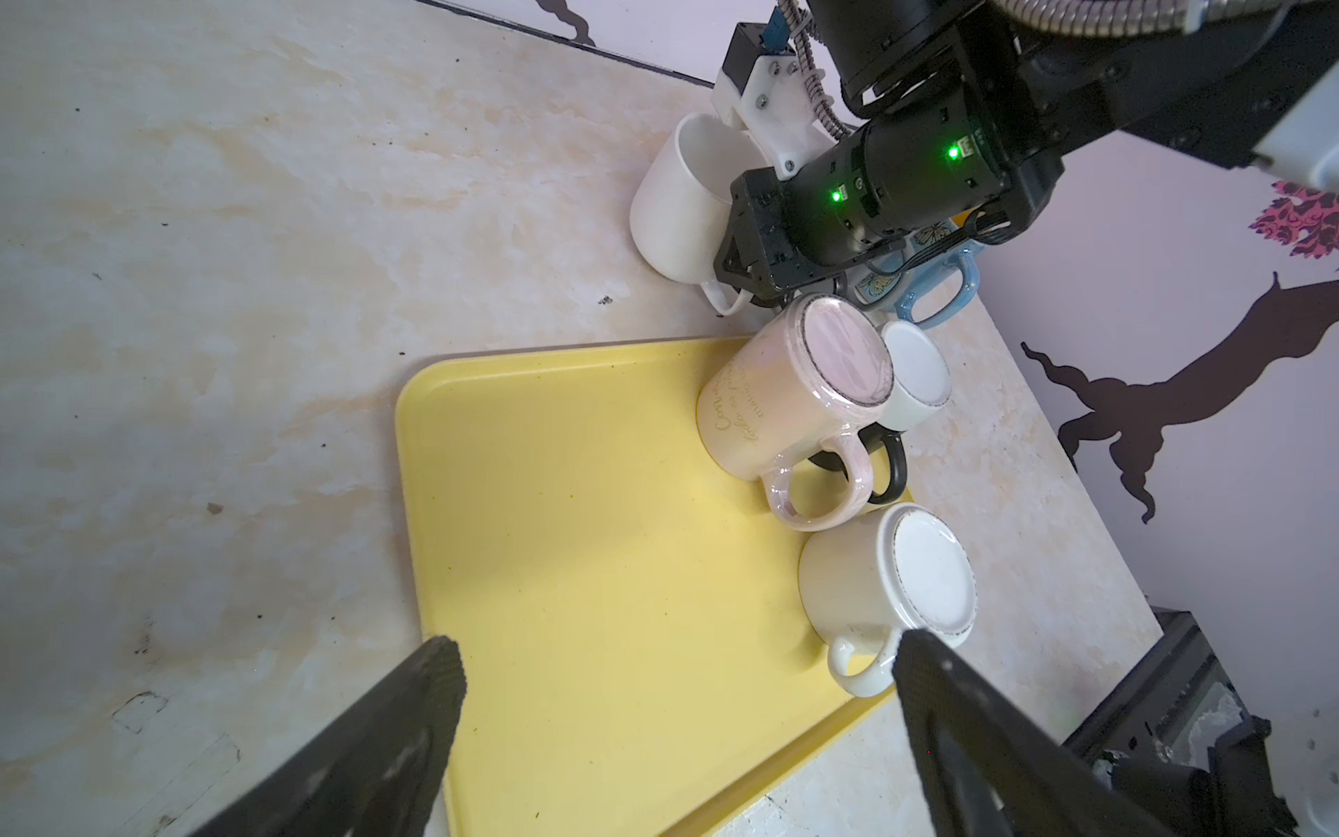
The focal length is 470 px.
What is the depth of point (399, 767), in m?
0.08
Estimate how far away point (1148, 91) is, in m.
0.15
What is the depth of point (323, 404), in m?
0.25
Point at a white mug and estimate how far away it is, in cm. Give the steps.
Pixel: (886, 570)
Opposite edges: (814, 627), (969, 565)
Span in pixels = sqrt((969 - 814)^2 + (627 - 565)^2) = 167 px
Actual span ≈ 10.6 cm
Distance from the camera = focal length * actual span / span in pixels = 470 * 10.6 / 167 = 29.8 cm
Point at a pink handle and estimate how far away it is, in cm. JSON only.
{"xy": [844, 443], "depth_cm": 27.5}
